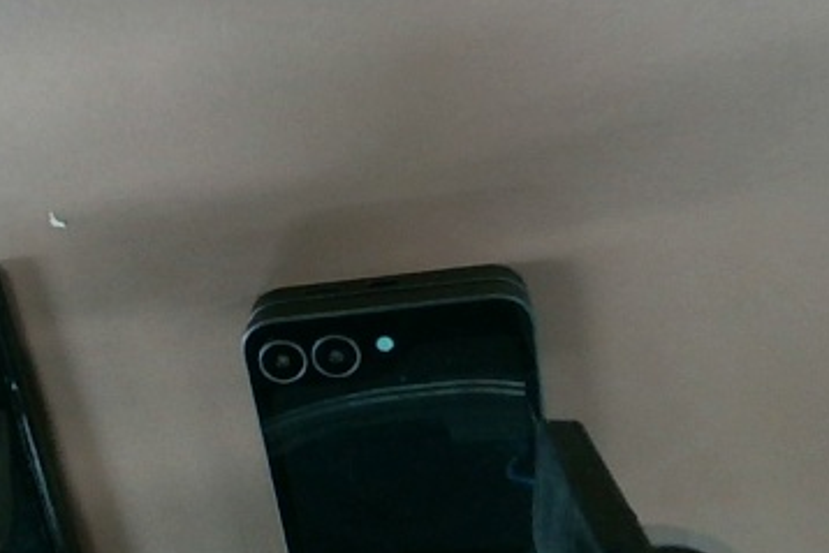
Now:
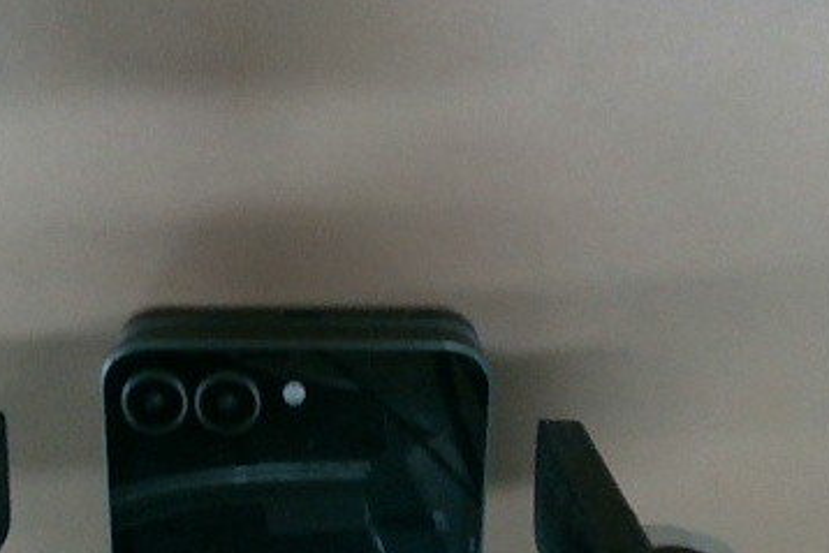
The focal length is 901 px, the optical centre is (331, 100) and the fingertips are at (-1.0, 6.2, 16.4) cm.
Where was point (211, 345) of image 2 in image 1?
[317, 316]
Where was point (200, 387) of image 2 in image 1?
[314, 347]
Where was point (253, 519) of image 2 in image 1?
[371, 436]
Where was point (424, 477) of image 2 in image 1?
[496, 389]
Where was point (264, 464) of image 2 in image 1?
[371, 391]
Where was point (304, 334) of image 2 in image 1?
[386, 298]
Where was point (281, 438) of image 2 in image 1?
[379, 375]
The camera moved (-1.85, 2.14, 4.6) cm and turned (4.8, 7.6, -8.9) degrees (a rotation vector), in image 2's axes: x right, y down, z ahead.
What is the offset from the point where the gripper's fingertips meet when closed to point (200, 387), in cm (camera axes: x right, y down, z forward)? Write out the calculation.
In image 1: (314, 347)
Lens distortion: small
Corrected for the turn = (314, 347) rotated by (-4.8, -7.6, 8.9) degrees = (146, 419)
Parallax in x = 146 - 200 = -54 px
Pixels from centre = 146 - 331 = -185 px
Depth = (focal length * move right - pixels from centre * move ahead) / parallax = (901 * (-1.85) - (-185) * 4.6) / (-54) = (-1666.85 - (-851)) / (-54) = -815.85 / (-54) = 15.1 cm
Right of the camera = (x - centre x) * depth / focal length = (200 - 331) * 15.1 / 901 = -2.2 cm
Down from the camera = (y - centre y) * depth / focal length = (387 - 100) * 15.1 / 901 = 4.8 cm
From the fingertips = (right, down, depth) - fingertips = (-2.2, 4.8, 15.1) - (-1.0, 6.2, 16.4) = (-1.2, -1.4, -1.3) cm
Between the fingers? maybe
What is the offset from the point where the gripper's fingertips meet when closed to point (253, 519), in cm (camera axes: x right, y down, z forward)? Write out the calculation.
In image 1: (371, 436)
Lens distortion: small
Corrected for the turn = (371, 436) rotated by (-4.8, -7.6, 8.9) degrees = (190, 520)
Parallax in x = 190 - 253 = -63 px
Pixels from centre = 190 - 331 = -141 px
Depth = (focal length * move right - pixels from centre * move ahead) / parallax = (901 * (-1.85) - (-141) * 4.6) / (-63) = (-1666.85 - (-648.6)) / (-63) = -1018.25 / (-63) = 16.2 cm
Right of the camera = (x - centre x) * depth / focal length = (253 - 331) * 16.2 / 901 = -1.4 cm
Down from the camera = (y - centre y) * depth / focal length = (519 - 100) * 16.2 / 901 = 7.5 cm
From the fingertips = (right, down, depth) - fingertips = (-1.4, 7.5, 16.2) - (-1.0, 6.2, 16.4) = (-0.4, 1.3, -0.2) cm
Between the fingers? maybe
